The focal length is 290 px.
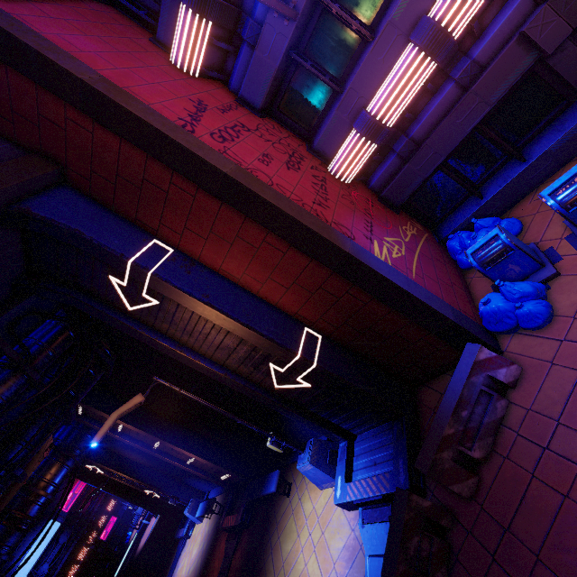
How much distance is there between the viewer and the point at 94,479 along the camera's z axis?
24875 millimetres

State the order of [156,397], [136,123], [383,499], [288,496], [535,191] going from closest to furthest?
1. [136,123]
2. [383,499]
3. [535,191]
4. [288,496]
5. [156,397]

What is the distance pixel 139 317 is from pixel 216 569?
38.4ft

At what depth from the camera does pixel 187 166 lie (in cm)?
485

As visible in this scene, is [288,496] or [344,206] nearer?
[344,206]

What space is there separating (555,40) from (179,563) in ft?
82.8

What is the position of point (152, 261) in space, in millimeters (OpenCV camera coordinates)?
(-2726, -553, 5797)

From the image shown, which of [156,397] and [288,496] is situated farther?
[156,397]

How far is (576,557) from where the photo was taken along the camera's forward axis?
3523 millimetres

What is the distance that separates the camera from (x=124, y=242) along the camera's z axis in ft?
18.8

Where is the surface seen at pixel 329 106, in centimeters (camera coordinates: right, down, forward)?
(110, -487, 773)

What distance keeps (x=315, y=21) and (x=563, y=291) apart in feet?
25.8

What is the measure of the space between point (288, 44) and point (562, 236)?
24.1ft

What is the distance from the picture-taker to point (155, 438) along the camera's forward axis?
11.6m

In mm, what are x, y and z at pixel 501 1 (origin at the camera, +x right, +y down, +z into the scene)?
(4328, -5828, 5855)

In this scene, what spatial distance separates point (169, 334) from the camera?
7.15 meters

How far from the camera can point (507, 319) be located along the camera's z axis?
562 centimetres

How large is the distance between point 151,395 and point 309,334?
7808mm

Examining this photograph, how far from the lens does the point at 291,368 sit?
6.82 metres

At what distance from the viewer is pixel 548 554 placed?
375 centimetres

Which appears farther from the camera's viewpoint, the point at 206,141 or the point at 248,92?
the point at 248,92

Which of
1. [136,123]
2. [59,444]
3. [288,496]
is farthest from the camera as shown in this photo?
[59,444]

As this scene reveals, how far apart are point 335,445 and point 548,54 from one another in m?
10.4
